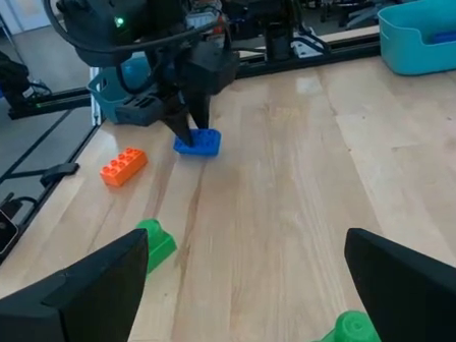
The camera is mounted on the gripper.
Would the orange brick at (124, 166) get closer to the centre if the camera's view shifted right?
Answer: no
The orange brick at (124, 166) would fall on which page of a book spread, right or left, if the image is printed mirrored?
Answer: right
